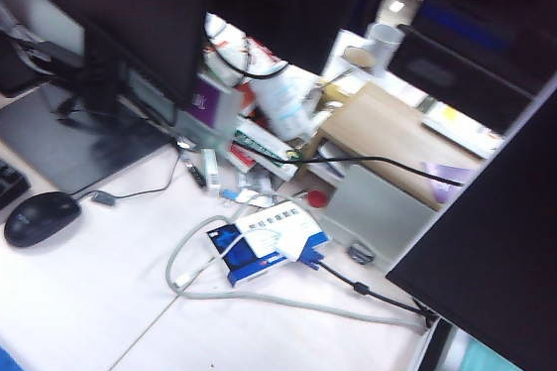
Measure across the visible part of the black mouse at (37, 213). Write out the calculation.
Physical span ≈ 6.3 cm
Opposite edges: (30, 197), (49, 236)
Span in the image = sqrt((49 - 30)^2 + (236 - 197)^2) = 43 px
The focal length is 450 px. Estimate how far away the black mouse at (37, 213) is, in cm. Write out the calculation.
Depth = focal length * physical span / span in the image = 450 * 6.3 / 43 = 65.9 cm
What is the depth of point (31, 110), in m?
0.798
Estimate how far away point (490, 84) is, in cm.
67.0
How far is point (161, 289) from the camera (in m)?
0.655
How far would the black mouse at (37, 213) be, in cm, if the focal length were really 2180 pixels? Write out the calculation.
Depth = focal length * physical span / span in the image = 2180 * 6.3 / 43 = 319.4 cm
